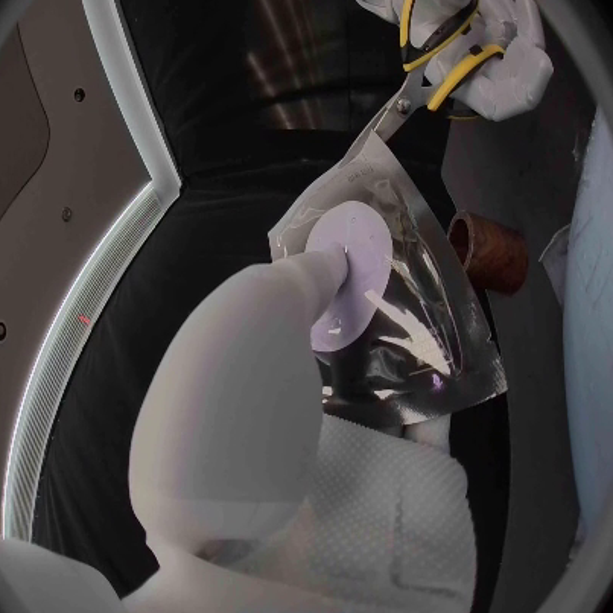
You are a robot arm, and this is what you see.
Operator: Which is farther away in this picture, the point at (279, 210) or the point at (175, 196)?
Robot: point at (175, 196)
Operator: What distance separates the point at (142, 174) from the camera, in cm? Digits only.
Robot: 101.1
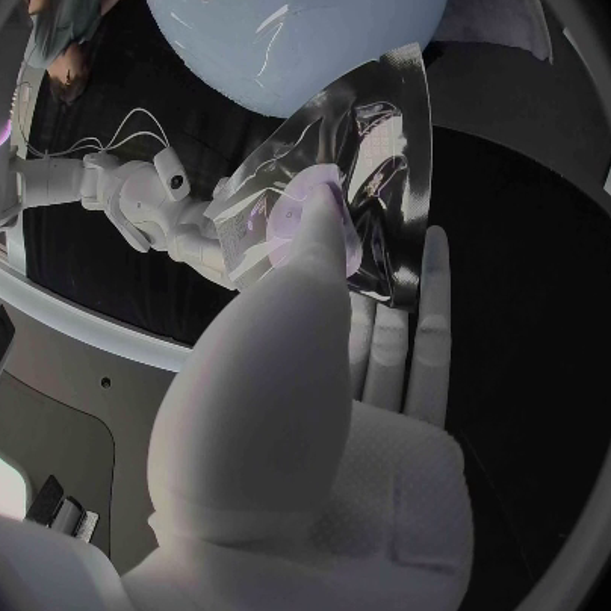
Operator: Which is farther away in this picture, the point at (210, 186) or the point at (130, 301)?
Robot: point at (130, 301)
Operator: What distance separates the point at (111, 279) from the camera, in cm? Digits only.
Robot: 105.4
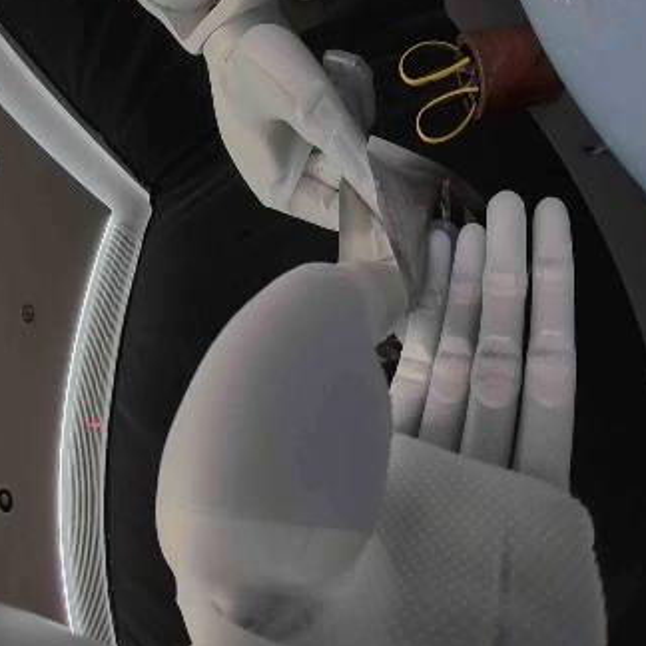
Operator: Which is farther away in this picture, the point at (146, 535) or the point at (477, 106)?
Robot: point at (146, 535)
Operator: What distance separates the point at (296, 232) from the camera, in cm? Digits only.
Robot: 83.3
